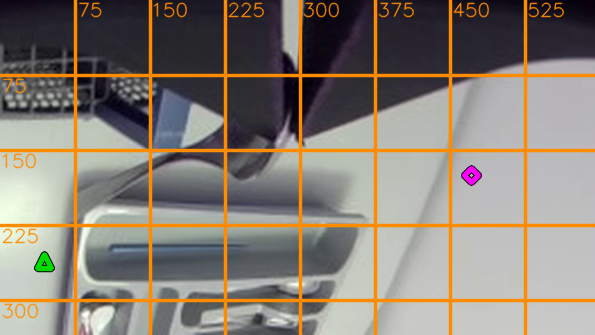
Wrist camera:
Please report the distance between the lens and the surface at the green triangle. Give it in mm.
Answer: 447
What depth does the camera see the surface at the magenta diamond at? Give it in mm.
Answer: 779
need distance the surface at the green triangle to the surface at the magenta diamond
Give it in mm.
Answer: 621
